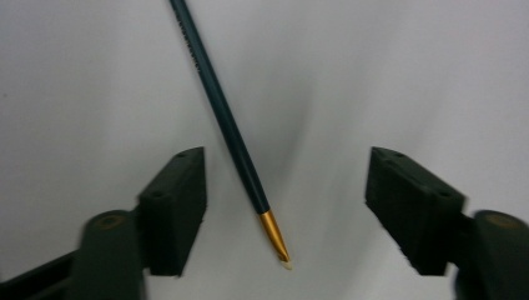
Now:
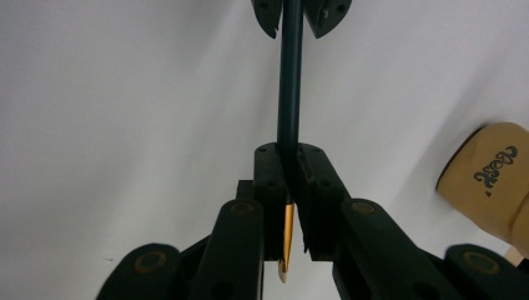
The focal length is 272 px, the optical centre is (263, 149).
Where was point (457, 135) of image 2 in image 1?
out of view
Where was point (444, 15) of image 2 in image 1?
out of view
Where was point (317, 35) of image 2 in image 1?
moved
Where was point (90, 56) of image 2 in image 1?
out of view
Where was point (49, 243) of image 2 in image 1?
out of view
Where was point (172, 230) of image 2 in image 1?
out of view
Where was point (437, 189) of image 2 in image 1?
out of view
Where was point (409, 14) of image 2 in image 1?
out of view
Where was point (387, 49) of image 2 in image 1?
out of view
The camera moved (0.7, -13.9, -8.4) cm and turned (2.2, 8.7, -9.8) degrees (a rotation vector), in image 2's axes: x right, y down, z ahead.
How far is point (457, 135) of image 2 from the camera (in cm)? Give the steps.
Same point in image 1: out of view, so can't triangulate
Depth by eye ≈ 21.6 cm
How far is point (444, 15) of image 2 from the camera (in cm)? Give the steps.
Same point in image 1: out of view, so can't triangulate
Depth by eye ≈ 17.4 cm
